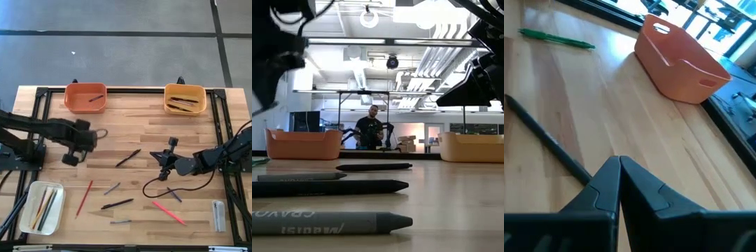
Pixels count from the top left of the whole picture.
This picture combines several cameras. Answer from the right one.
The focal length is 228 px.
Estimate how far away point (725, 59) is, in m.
4.84
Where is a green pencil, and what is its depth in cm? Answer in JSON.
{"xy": [558, 38], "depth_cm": 38.3}
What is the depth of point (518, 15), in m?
0.39
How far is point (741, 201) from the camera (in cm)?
32.1
